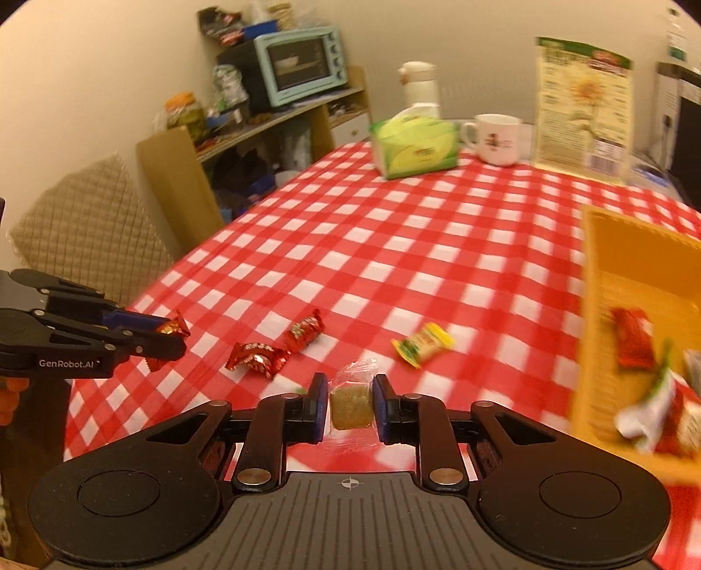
<question>which is deeper the surface at <462, 62> or the surface at <161, 135>
Answer in JSON.</question>
<answer>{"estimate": "surface at <462, 62>"}</answer>
<question>Which one is farther, camera-wise: the surface at <75, 338> or the surface at <219, 375>? Answer in JSON.</question>
<answer>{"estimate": "surface at <219, 375>"}</answer>
<question>For the log: distance between the surface at <292, 140> and the surface at <368, 268> in centimetres? No need to be exact. Answer in JSON.</question>
<answer>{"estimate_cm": 113}</answer>
<question>What's the range from the camera to the surface at <368, 268> in centimetres? No need to be exact. Answer in JSON.</question>
<answer>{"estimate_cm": 36}</answer>
<question>From this vantage point, how far off is the surface at <351, 226> in centimetres? No need to be exact. Answer in JSON.</question>
<answer>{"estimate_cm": 43}</answer>
<question>Looking at this photo, what's the depth of the surface at <292, 140> in centimetres? No need to be exact. Answer in JSON.</question>
<answer>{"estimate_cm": 125}</answer>
